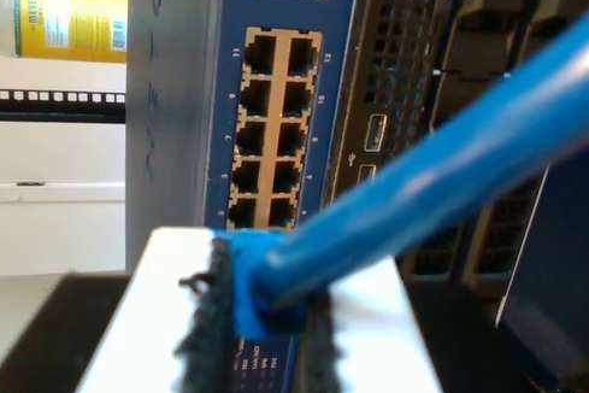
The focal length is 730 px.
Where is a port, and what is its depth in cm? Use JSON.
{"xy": [377, 124], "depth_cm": 25.9}
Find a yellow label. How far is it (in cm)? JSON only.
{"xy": [64, 19], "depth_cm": 67.8}
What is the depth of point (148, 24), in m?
0.367
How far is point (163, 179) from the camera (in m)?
0.344
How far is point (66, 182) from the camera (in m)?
3.197
